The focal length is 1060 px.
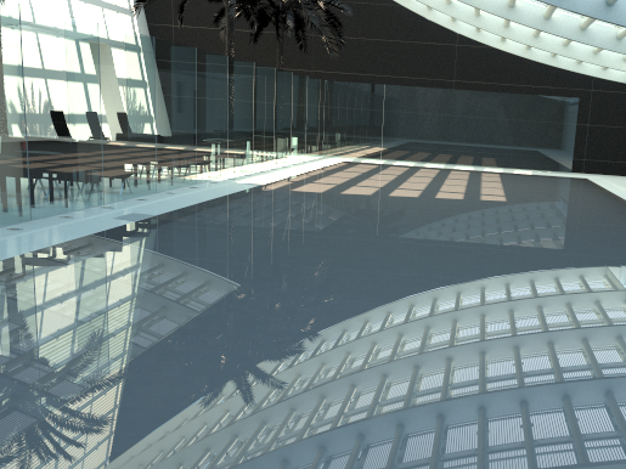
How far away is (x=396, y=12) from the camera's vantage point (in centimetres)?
4157

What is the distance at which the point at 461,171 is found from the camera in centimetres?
3704

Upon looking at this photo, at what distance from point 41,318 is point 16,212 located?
6.09m

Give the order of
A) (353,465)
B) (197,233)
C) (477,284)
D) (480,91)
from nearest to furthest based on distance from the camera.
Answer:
(353,465) < (477,284) < (197,233) < (480,91)

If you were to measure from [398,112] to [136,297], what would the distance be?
31.5 meters

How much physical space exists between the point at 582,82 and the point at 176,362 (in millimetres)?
35718

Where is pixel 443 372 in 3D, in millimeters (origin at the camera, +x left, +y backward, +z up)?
(-902, -7386, -942)

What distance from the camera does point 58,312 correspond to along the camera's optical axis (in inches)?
351

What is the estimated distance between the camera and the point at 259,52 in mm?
42489

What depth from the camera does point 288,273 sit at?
38.3 feet

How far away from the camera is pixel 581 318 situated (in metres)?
9.80

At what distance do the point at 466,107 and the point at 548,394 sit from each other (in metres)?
34.0

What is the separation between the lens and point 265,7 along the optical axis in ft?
128

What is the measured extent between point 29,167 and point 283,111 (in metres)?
18.5

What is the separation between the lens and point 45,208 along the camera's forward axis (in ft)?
50.4

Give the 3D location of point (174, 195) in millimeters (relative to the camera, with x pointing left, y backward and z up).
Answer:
(2484, -20307, 652)

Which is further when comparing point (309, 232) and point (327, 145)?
point (327, 145)

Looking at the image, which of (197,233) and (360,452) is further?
(197,233)

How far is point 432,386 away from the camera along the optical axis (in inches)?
274

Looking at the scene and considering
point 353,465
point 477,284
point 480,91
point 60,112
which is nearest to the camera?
point 353,465

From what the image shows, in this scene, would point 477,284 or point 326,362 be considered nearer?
point 326,362

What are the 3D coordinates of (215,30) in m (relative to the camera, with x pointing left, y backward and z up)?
(3.48, -42.68, 7.29)

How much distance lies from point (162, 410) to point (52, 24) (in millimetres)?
10505
